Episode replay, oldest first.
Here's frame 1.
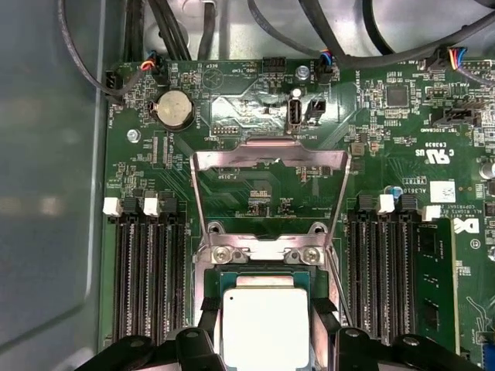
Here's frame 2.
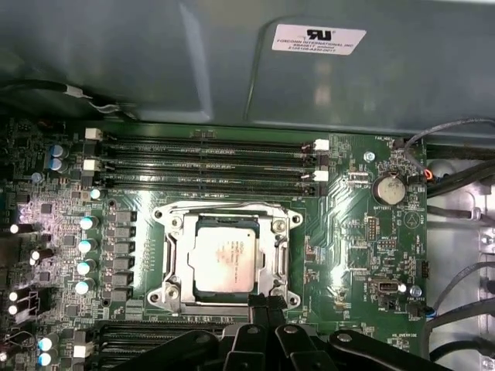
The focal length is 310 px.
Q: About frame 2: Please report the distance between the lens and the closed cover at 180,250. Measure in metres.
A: 0.201 metres
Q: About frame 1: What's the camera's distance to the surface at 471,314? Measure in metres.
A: 0.157 metres
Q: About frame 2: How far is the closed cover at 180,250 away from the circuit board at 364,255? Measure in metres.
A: 0.128 metres
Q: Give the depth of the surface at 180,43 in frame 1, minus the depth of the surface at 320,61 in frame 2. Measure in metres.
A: 0.065 metres
